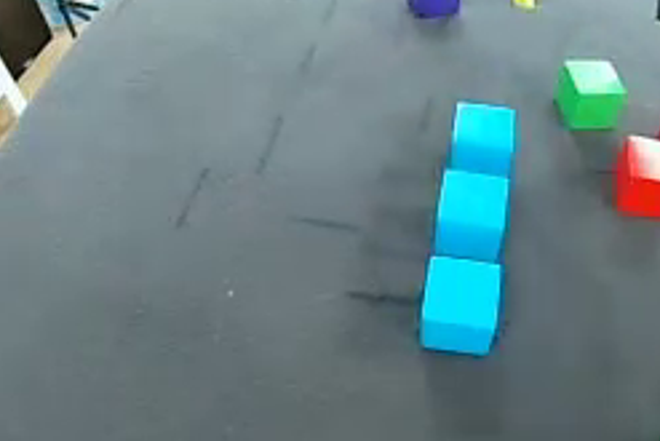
Considering only the image's vertical axis, to reach the blue cube located at 463,292, which way does the green cube located at 591,92 need to move?
Down.

Is the blue cube located at 463,292 broader than 6.8 cm? Return a boolean.
False

The red cube located at 653,185 stays put; if you carried the blue cube located at 463,292 there, would you move it right or left across the image?
Right.

